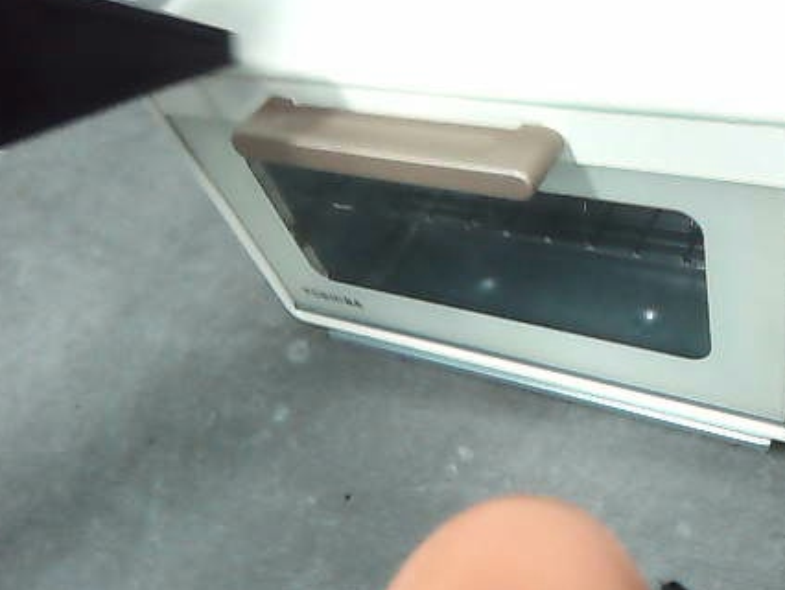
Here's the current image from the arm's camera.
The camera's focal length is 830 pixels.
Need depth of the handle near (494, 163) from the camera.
About 28.3 cm.
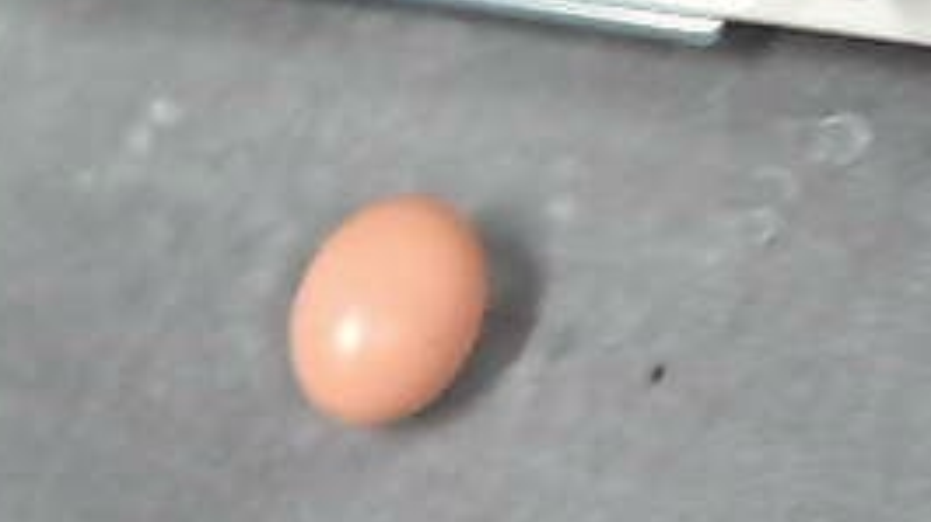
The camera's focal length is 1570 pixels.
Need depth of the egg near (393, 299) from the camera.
About 36.0 cm.
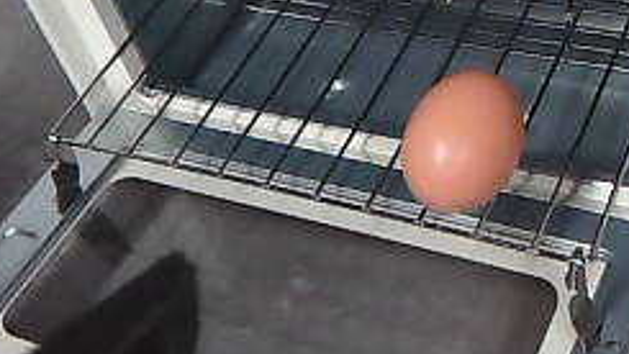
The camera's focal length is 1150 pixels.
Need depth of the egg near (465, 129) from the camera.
About 42.6 cm.
